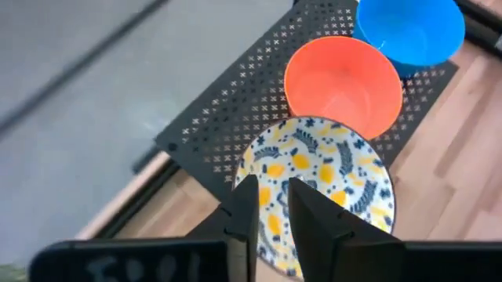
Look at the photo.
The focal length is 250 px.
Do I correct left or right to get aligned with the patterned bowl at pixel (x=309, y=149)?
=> right
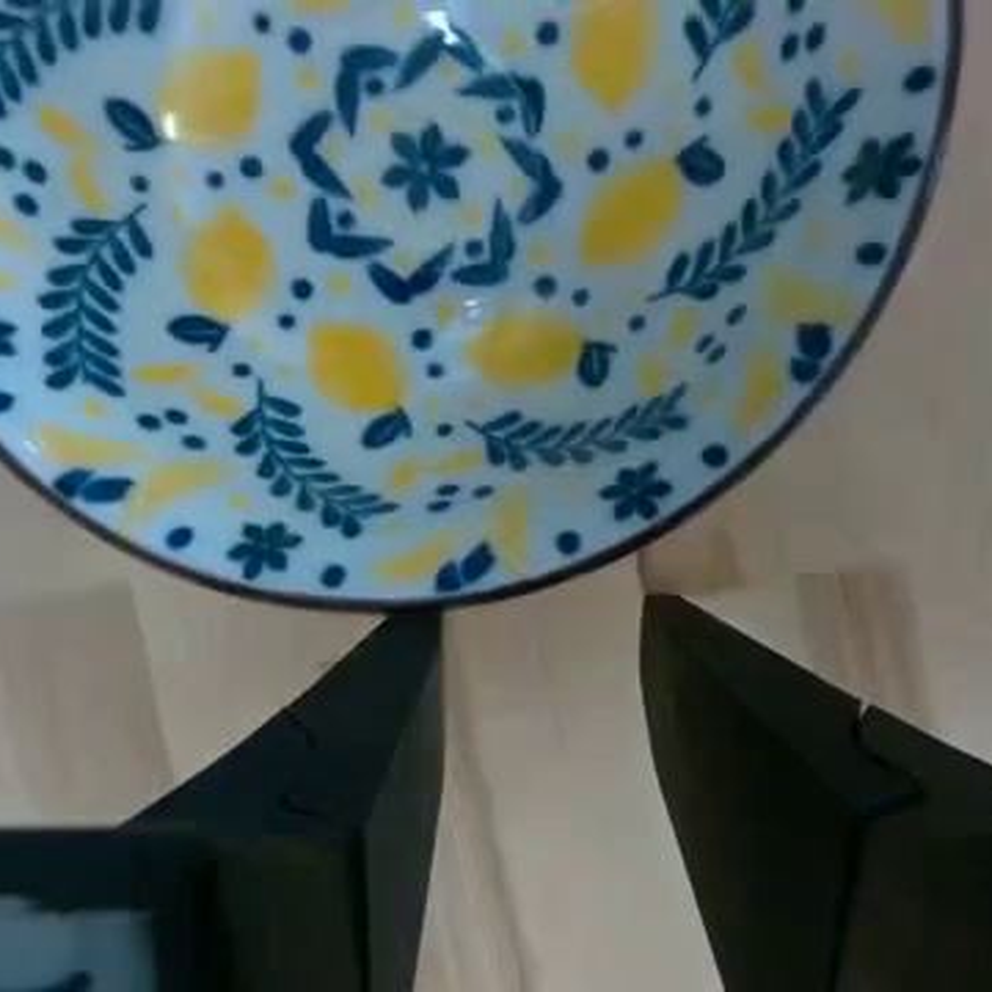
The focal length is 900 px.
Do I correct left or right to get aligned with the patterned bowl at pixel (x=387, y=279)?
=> left
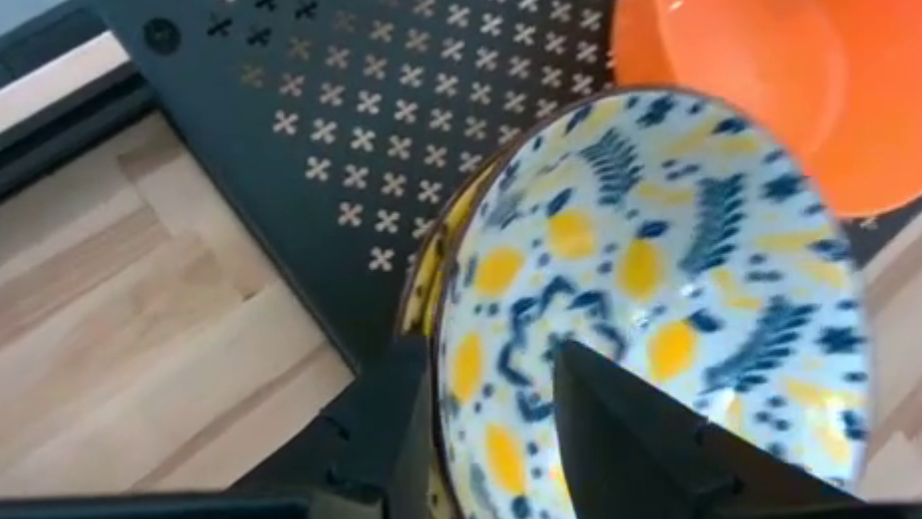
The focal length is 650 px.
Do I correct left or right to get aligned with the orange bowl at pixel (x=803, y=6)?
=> right
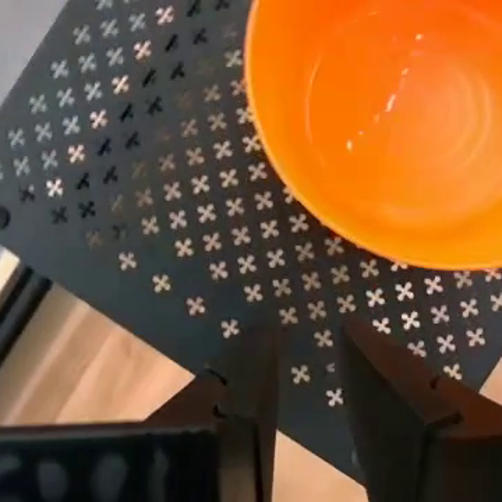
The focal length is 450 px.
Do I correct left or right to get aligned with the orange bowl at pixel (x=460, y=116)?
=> right
